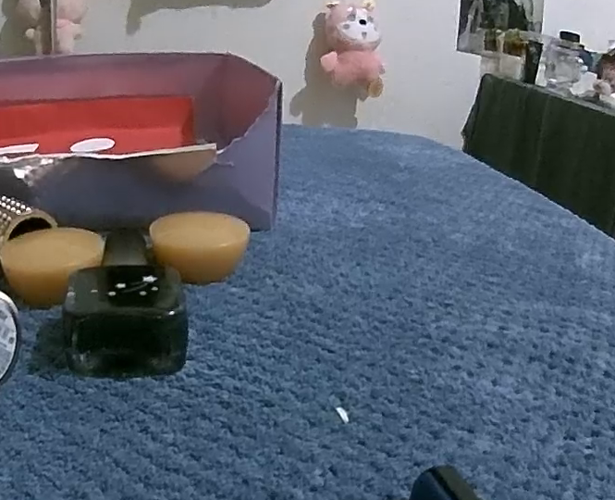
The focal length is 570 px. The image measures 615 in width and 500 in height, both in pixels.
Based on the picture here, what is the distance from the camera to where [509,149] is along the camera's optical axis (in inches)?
56.35

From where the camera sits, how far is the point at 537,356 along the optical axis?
179 mm

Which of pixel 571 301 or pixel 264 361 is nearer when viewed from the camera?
pixel 264 361

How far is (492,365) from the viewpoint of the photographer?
0.172 m

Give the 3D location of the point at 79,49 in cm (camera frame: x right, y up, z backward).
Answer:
(-55.2, 52.5, -129.8)

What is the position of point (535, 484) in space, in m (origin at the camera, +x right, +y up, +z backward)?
(0.059, -0.054, -0.123)

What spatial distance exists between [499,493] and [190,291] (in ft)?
0.405

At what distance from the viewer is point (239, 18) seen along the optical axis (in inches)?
53.91

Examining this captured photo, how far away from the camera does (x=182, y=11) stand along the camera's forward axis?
1329mm

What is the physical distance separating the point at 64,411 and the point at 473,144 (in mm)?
1607

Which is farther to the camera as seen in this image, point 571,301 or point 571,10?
point 571,10

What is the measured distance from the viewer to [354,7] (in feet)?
4.480

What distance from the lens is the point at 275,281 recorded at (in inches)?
8.33

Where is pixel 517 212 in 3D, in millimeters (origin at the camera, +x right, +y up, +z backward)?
(138, 26, -352)

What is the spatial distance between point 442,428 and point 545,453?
0.030 meters

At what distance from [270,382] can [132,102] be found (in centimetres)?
33.1

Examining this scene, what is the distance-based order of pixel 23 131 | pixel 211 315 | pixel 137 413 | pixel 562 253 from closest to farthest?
pixel 137 413 → pixel 211 315 → pixel 562 253 → pixel 23 131

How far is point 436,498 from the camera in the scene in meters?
0.098

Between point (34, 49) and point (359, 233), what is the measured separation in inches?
51.88

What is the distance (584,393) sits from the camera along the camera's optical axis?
0.162 meters

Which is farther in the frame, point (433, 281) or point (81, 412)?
point (433, 281)

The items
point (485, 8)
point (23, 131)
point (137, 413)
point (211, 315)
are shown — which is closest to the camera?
point (137, 413)

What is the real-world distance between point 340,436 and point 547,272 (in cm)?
16.5
